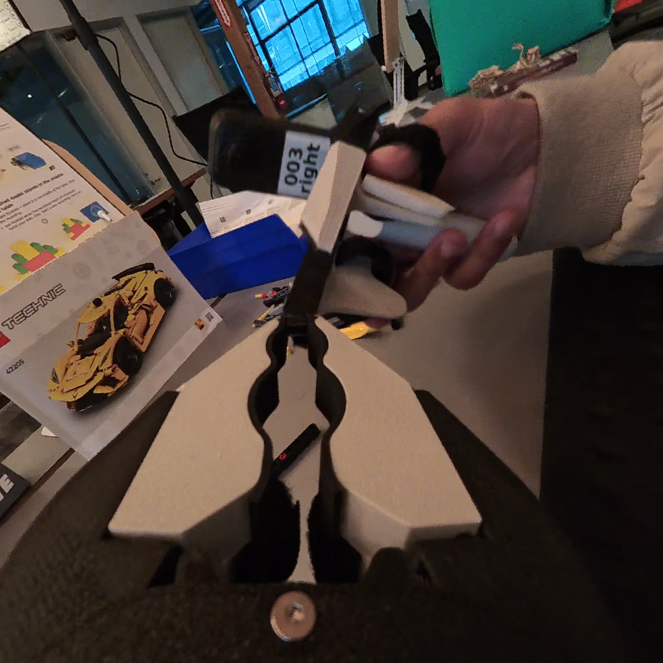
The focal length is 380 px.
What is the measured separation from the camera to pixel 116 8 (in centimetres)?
417.3

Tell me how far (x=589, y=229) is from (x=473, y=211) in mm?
73

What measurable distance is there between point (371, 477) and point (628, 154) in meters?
0.256

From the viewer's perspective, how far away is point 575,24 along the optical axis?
1.053 meters

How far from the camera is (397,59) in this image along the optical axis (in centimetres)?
142.5

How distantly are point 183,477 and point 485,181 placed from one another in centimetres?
22.8

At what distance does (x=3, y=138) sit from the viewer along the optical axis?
0.478m

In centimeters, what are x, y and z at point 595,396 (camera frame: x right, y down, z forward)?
(13.8, 3.6, 20.8)

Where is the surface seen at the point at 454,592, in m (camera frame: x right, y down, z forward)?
(0.018, 0.039, 0.055)

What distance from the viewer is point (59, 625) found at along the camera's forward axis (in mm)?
46

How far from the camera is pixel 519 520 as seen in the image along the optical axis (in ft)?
0.218

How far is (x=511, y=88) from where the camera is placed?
0.966 metres

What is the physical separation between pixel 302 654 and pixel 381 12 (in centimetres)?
159.7

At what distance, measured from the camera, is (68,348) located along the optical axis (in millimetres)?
398

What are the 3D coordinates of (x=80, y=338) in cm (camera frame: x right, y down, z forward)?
(-29.2, 0.9, 41.2)

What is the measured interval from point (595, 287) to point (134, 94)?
550.6 cm

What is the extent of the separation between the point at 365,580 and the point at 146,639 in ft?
0.102

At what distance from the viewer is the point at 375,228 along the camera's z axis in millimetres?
166
